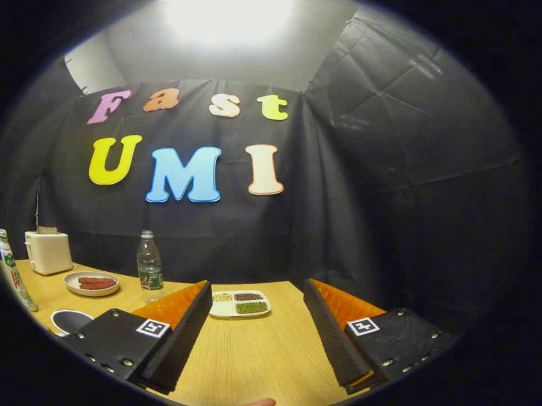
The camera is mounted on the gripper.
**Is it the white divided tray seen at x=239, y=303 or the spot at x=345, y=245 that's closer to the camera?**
white divided tray seen at x=239, y=303

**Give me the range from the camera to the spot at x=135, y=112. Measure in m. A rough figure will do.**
0.70

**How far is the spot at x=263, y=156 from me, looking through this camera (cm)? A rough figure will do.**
83

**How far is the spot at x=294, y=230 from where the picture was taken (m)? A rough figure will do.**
0.79

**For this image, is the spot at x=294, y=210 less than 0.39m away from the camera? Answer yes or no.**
No

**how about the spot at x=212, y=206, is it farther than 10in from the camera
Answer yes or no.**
Yes

